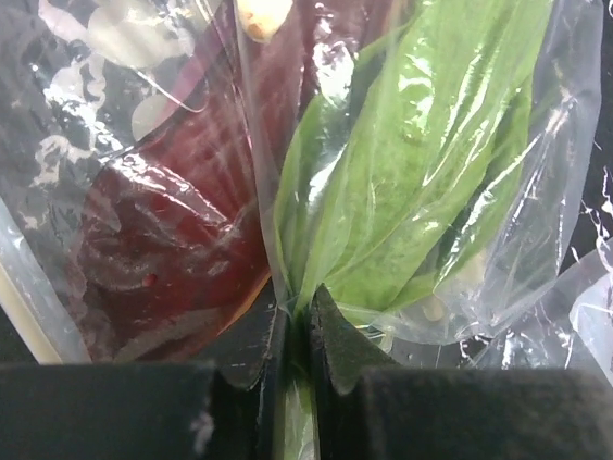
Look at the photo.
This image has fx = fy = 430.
By how much does the camera's distance to the spot at pixel (137, 179) exceed its distance to the spot at pixel (566, 385)? 14.2 centimeters
What's the camera's distance to the spot at pixel (44, 196)? 16.8 centimeters
How far is the spot at pixel (514, 158) from where the picture was taken? 22.3 centimeters
How far does the camera sit from the spot at pixel (575, 114)? 24.8 centimeters
distance camera the spot at pixel (399, 198) 18.2 centimeters
Estimate how far from the lens the spot at pixel (421, 238) is. 18.5 centimeters
